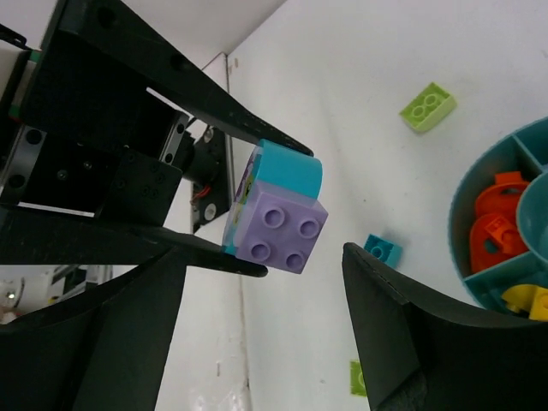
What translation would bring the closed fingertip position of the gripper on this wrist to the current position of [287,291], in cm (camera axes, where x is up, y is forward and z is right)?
(-8.8, 28.7, 2.0)

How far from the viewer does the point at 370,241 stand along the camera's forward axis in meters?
0.356

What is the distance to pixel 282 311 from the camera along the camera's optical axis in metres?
0.431

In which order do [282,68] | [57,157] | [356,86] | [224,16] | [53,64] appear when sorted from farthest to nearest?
[224,16], [282,68], [356,86], [57,157], [53,64]

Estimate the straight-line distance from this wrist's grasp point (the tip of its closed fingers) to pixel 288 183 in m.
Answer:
0.035

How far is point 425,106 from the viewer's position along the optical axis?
1.190 feet

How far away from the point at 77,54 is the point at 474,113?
0.349 metres

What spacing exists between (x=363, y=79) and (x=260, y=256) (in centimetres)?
38.0

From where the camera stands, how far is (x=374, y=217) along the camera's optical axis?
38.2 centimetres

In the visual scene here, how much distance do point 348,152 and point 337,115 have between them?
65mm

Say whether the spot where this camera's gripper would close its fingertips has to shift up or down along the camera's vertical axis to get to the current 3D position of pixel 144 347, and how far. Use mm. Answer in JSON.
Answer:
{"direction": "down", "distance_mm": 23}

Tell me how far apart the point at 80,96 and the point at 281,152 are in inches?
3.59

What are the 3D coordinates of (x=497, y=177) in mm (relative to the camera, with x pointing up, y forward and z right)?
(23, 249, 165)

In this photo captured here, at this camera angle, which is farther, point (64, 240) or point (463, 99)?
point (463, 99)

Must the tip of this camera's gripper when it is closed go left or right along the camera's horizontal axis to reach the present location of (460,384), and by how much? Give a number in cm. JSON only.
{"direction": "right", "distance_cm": 3.7}

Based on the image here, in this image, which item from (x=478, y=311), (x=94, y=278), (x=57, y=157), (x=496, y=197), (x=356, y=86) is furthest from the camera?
(x=94, y=278)

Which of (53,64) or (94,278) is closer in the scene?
(53,64)

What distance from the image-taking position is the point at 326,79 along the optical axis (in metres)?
0.498

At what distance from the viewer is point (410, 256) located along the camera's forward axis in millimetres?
342

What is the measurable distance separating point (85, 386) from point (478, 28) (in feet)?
1.488

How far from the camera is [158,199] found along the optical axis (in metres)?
0.205

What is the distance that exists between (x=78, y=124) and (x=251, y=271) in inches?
4.22

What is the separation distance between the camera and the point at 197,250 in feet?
0.552

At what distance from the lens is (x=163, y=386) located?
0.547m

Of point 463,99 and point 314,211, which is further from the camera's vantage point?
point 463,99

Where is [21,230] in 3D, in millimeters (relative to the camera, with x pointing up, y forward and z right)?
(-9, 130, -99)

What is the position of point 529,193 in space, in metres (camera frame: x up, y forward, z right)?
(0.008, 0.190, 0.144)
